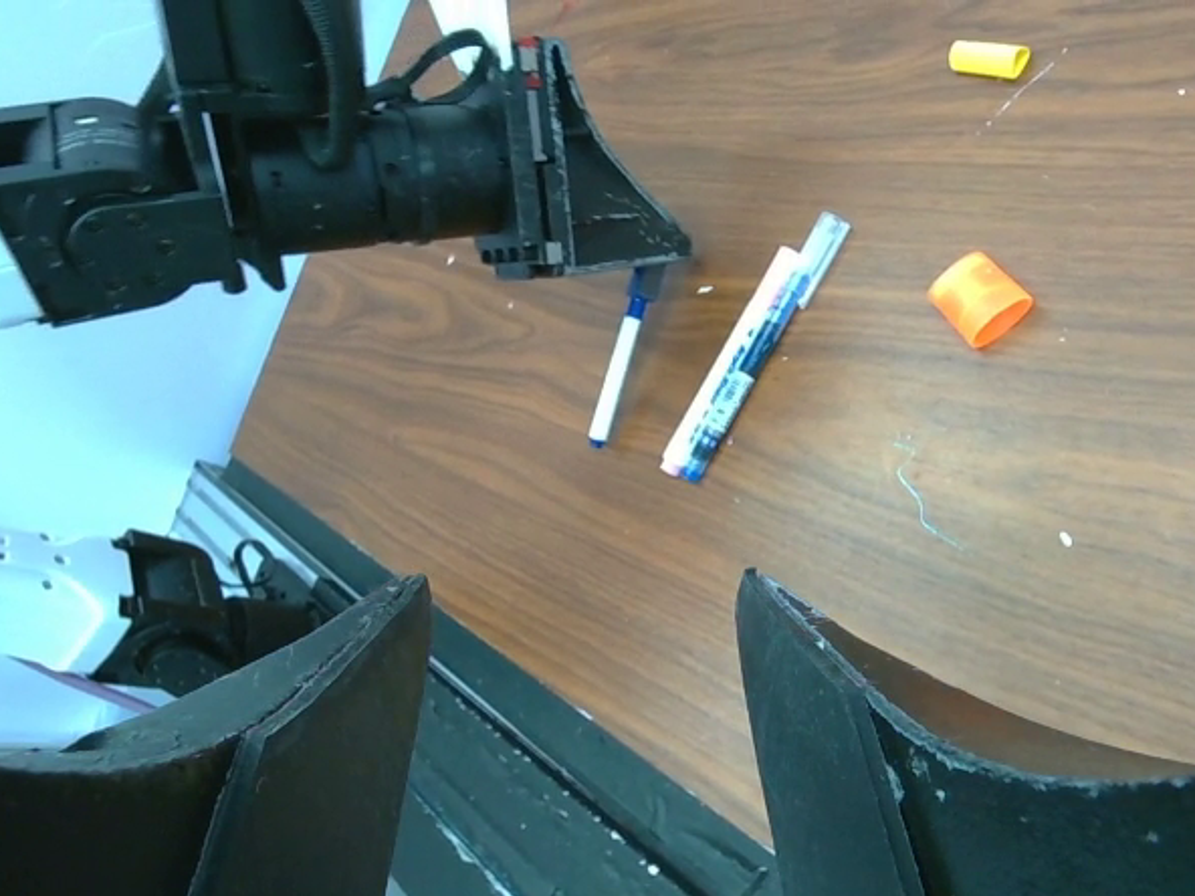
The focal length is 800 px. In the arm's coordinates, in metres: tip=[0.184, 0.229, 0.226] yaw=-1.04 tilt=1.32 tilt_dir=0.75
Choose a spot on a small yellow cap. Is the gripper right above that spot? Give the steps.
Small yellow cap: pixel (982, 59)
Going straight down, the gripper lands at: (942, 695)
Offset right in the image ≈ 0.064 m
Offset up in the image ≈ 0.261 m
Image right, in the arm's axes = (cos(yaw), sin(yaw)) = (cos(-1.04), sin(-1.04)) = (0.506, -0.862)
Image up, in the arm's axes = (-sin(yaw), cos(yaw)) = (0.862, 0.506)
Move = offset right × image right + offset up × image up = 0.064 × (0.506, -0.862) + 0.261 × (0.862, 0.506) = (0.257, 0.077) m
Target = tip + move = (0.184, 0.229) + (0.257, 0.077) = (0.441, 0.306) m
Length of the move = √(0.257² + 0.077²) = 0.268 m
Lined up (within 0.02 m)? 0.268 ≥ 0.02, so no
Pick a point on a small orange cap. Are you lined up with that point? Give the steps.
Small orange cap: pixel (978, 297)
Going straight down, the gripper lands at: (942, 695)
Offset right in the image ≈ 0.043 m
Offset up in the image ≈ 0.148 m
Image right, in the arm's axes = (cos(yaw), sin(yaw)) = (cos(-1.04), sin(-1.04)) = (0.506, -0.862)
Image up, in the arm's axes = (-sin(yaw), cos(yaw)) = (0.862, 0.506)
Move = offset right × image right + offset up × image up = 0.043 × (0.506, -0.862) + 0.148 × (0.862, 0.506) = (0.149, 0.038) m
Target = tip + move = (0.184, 0.229) + (0.149, 0.038) = (0.333, 0.267) m
Length of the move = √(0.149² + 0.038²) = 0.154 m
Lined up (within 0.02 m)? 0.154 ≥ 0.02, so no
